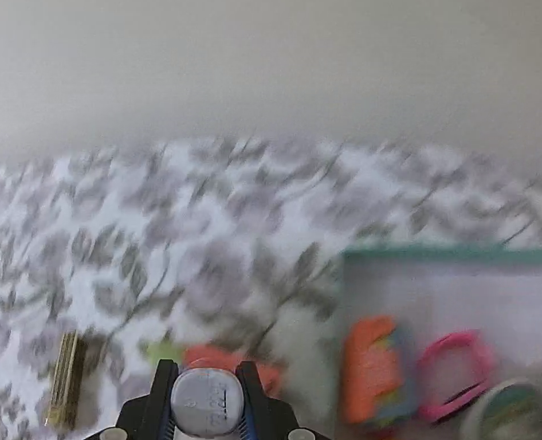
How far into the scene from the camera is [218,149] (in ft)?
1.344

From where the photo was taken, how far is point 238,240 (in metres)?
0.307

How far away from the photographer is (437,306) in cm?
23.5

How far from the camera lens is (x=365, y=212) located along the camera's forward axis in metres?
0.310

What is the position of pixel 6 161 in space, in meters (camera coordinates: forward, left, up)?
(0.567, 0.526, 0.144)

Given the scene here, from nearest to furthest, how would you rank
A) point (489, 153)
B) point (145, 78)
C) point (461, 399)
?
1. point (461, 399)
2. point (489, 153)
3. point (145, 78)

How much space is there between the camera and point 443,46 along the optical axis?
0.301 metres

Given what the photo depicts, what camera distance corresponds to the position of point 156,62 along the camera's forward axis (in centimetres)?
38.6

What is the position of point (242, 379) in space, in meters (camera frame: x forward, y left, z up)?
(0.099, 0.008, -0.048)

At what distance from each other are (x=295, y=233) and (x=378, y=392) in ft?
0.522

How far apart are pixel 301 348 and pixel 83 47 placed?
0.443 m

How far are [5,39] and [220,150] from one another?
39.4 centimetres

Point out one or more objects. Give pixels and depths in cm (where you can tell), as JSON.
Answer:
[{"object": "pink ring", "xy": [456, 378]}, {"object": "orange toy", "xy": [370, 369], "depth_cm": 18.4}, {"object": "teal-rimmed tray", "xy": [476, 255], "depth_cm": 23.6}, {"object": "gold patterned bar", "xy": [67, 384], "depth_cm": 20.9}, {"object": "glue bottle", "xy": [207, 402], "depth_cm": 8.6}, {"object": "round tin", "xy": [511, 438]}]

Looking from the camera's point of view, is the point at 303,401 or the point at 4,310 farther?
the point at 4,310

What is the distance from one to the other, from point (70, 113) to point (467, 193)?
1.744 ft

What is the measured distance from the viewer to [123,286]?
29.0cm

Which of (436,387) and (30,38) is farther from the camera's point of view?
(30,38)

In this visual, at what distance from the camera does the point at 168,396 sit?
0.086m
